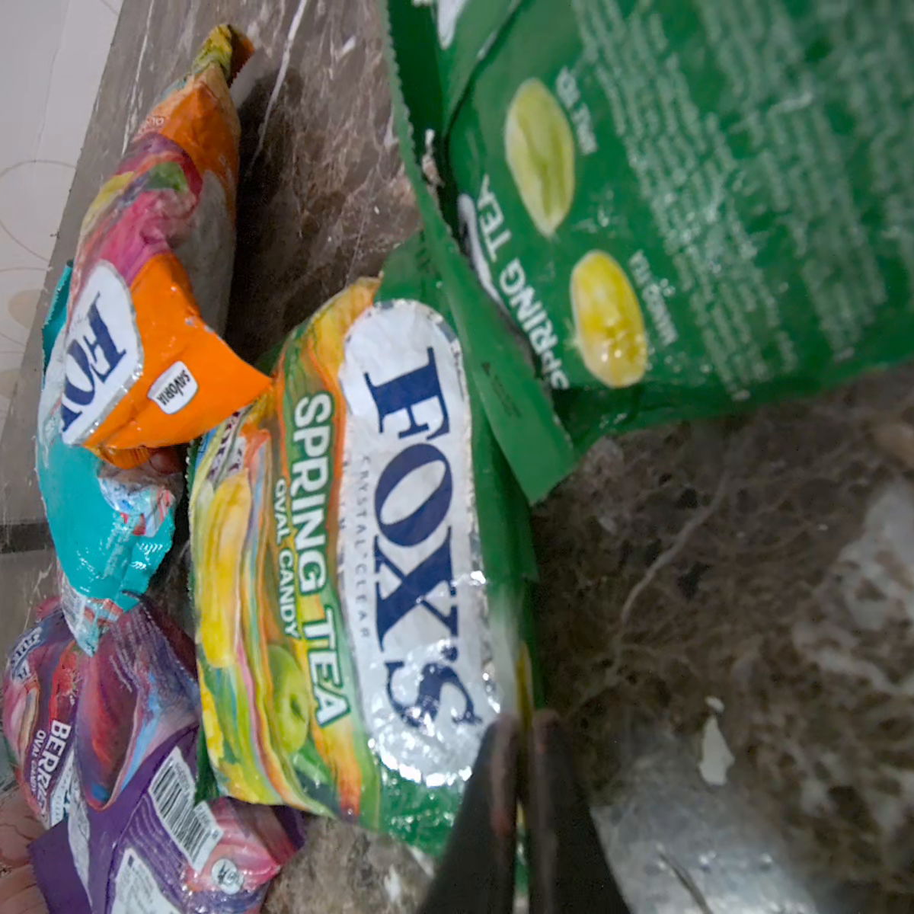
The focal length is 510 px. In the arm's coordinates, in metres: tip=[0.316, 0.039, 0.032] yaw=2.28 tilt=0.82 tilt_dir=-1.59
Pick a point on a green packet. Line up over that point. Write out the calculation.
Green packet: at (359, 512)
Where the gripper would land: (579, 704)
Offset right in the image ≈ -0.031 m
Offset up in the image ≈ 0.039 m
Image right, in the arm's axes = (cos(yaw), sin(yaw)) = (cos(2.28), sin(2.28)) = (-0.651, 0.759)
Image up, in the arm's axes = (-sin(yaw), cos(yaw)) = (-0.759, -0.651)
Move = offset right · image right + offset up · image up = -0.031 · (-0.651, 0.759) + 0.039 · (-0.759, -0.651) = (-0.009, -0.049) m
Goal = tip + move = (0.316, 0.039) + (-0.009, -0.049) = (0.307, -0.010) m
Length of the move = √((-0.009)² + (-0.049)²) = 0.050 m
Lined up already (within 0.02 m)? 0.050 ≥ 0.02, so no
